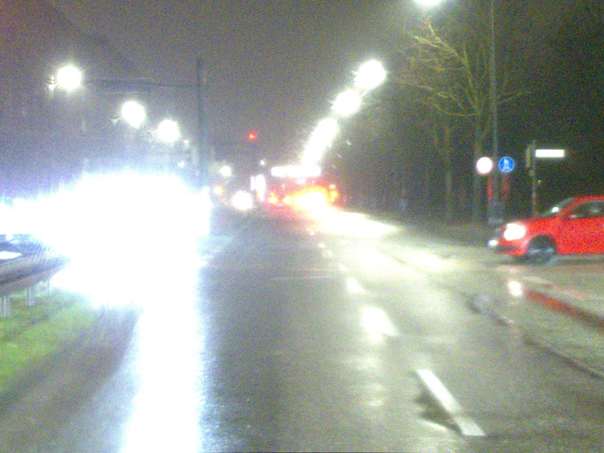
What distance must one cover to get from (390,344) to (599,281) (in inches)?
383

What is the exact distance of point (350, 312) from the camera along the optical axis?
681 inches

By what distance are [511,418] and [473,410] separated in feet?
1.86

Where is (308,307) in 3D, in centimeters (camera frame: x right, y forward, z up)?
(10, 1793, -112)

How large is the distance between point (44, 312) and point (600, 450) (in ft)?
26.0

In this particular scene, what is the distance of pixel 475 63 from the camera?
58196mm

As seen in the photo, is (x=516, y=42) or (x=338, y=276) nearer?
(x=338, y=276)

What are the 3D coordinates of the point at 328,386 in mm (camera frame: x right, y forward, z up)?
(227, 10805, -1326)

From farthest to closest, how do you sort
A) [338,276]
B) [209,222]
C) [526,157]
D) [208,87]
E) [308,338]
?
[526,157]
[208,87]
[209,222]
[338,276]
[308,338]

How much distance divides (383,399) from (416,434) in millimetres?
1418

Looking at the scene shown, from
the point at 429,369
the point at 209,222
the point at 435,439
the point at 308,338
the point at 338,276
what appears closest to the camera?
the point at 435,439

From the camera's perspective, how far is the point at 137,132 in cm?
4198

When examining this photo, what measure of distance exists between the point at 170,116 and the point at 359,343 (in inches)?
1134

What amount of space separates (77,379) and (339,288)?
10.7 metres

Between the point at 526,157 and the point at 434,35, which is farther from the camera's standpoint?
the point at 434,35

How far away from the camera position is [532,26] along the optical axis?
59.0m

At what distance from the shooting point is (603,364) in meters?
12.2

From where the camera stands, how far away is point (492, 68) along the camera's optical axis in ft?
191

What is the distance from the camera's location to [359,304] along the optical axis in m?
18.4

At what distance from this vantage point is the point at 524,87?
52374mm

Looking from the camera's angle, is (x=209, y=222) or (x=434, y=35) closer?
(x=209, y=222)

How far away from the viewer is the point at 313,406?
32.2ft

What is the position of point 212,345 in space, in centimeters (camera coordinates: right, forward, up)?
(-93, 1342, -123)
